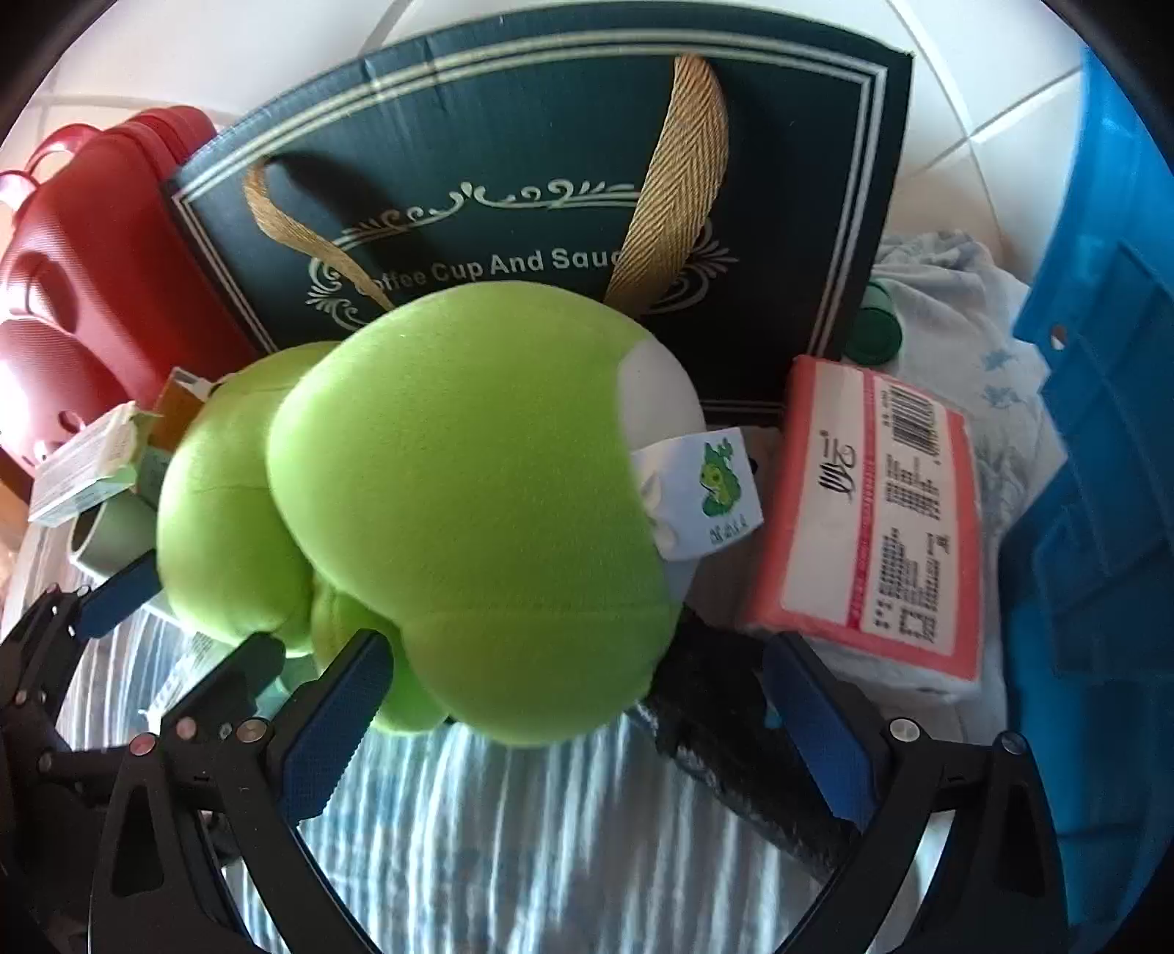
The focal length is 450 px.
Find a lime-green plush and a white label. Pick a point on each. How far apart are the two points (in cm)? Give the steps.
Lime-green plush: pixel (450, 465), depth ≈ 7.8 cm
White label: pixel (695, 481), depth ≈ 8.5 cm
Gap across the image ≈ 4.5 cm
Depth gap = 8.5 - 7.8 = 0.7 cm
Distance = sqrt(gap across the image^2 + depth gap^2) = sqrt(4.5^2 + 0.7^2) = 4.6 cm
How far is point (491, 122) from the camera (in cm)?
9.3
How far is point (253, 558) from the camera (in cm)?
10.7
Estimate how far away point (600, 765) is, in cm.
13.8
